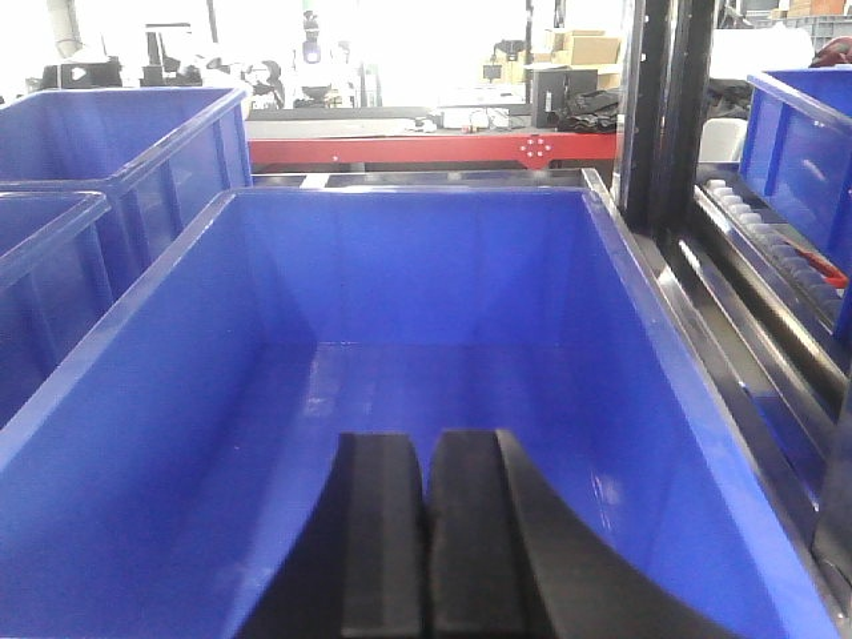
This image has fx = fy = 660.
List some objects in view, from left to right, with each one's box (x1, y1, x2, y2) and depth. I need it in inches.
blue plastic bin: [0, 188, 836, 639]; 17.9 in
blue plastic bin: [0, 88, 250, 294]; 29.8 in
blue plastic bin: [0, 193, 114, 429]; 22.2 in
black metal post: [612, 0, 670, 230]; 34.4 in
black metal post: [648, 0, 718, 249]; 35.3 in
blue plastic bin: [740, 68, 852, 273]; 34.8 in

